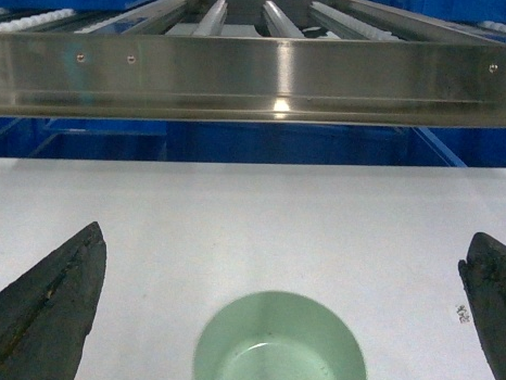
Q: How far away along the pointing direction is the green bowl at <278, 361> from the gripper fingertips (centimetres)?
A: I'd say 13.4 centimetres.
